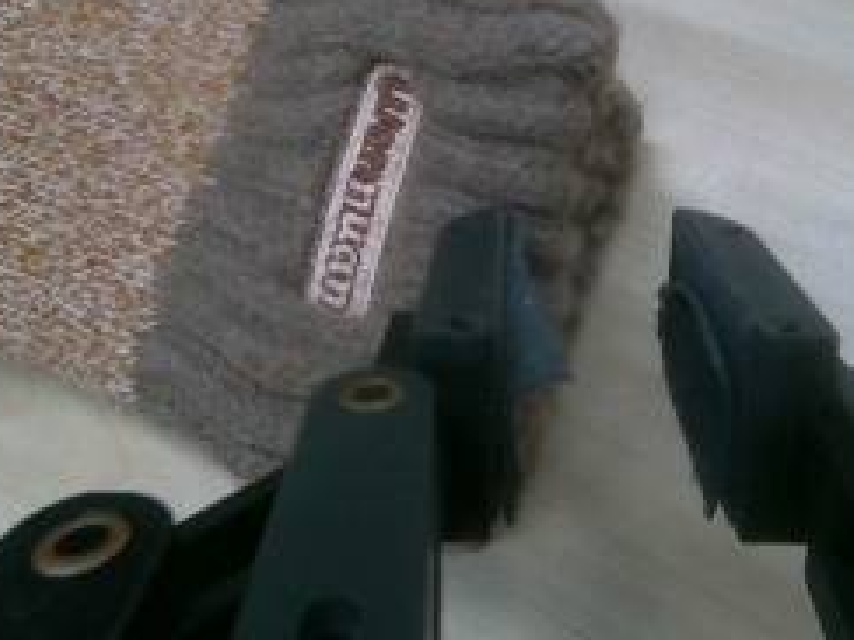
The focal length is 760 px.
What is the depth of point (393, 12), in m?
0.125
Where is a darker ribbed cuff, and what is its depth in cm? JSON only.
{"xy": [463, 78], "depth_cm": 11.6}
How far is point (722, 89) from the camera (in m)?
0.146
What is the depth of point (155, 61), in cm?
15.2
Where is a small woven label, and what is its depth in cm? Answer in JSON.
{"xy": [365, 183], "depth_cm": 11.6}
